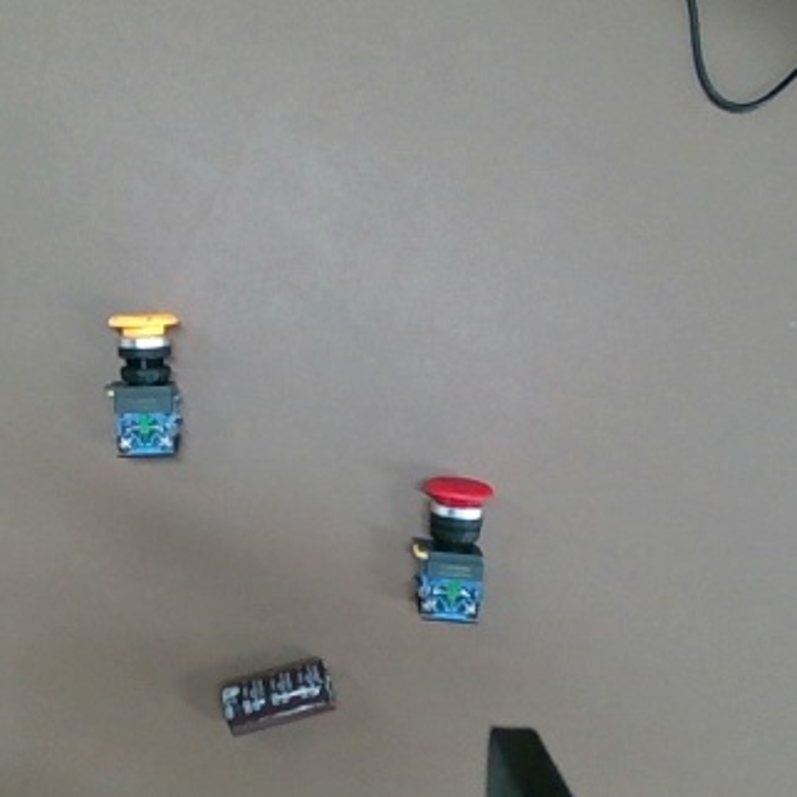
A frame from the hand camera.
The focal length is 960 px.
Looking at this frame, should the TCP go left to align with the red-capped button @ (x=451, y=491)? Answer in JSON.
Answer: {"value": false}
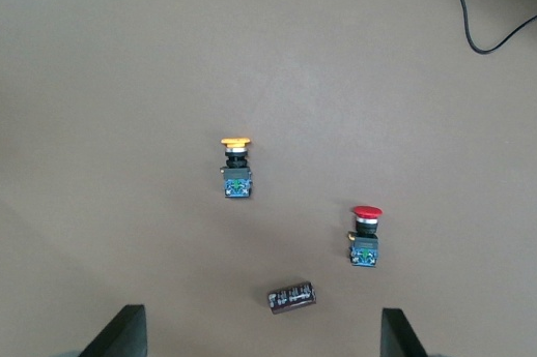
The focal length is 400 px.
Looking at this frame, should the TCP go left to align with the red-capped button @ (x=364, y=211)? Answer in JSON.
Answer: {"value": false}
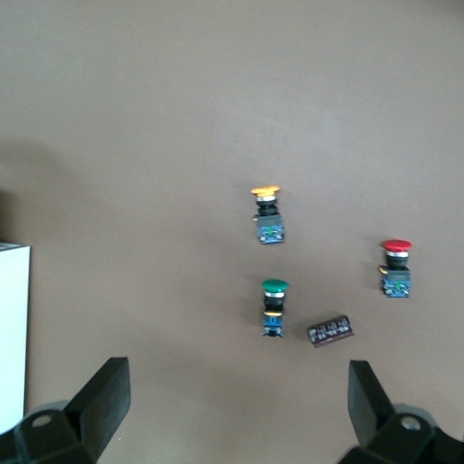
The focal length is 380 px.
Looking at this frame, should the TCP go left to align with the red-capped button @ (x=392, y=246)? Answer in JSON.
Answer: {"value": false}
